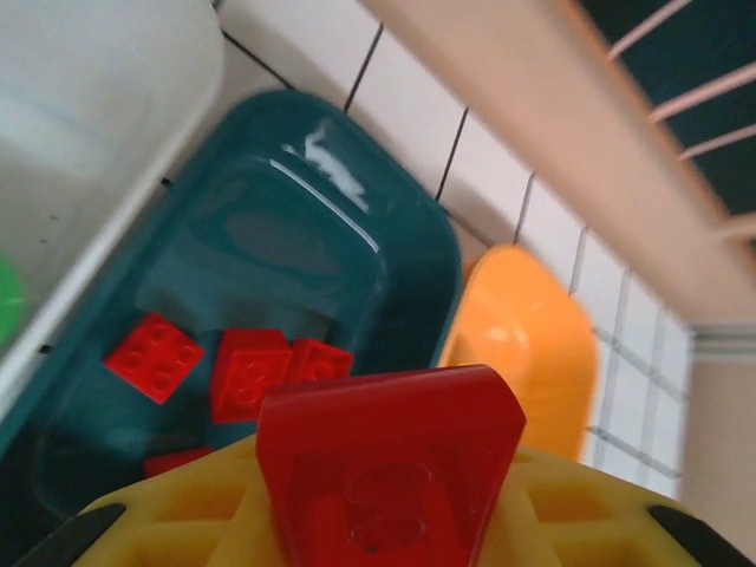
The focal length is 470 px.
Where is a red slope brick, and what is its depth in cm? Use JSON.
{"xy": [391, 431], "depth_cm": 6.1}
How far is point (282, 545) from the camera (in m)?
0.07
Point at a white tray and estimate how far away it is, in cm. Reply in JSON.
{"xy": [105, 72], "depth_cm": 22.9}
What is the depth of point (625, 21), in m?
0.31
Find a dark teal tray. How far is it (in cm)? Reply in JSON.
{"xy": [273, 238], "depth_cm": 28.0}
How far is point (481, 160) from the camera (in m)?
0.41
